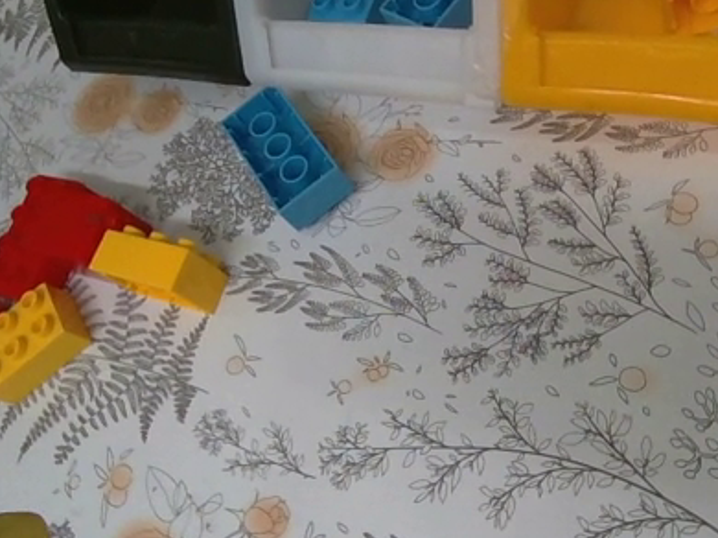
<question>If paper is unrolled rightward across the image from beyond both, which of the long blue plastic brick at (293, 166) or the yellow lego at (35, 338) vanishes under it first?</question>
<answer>The yellow lego.</answer>
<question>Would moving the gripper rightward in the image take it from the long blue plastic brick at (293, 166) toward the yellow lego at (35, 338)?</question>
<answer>No.</answer>
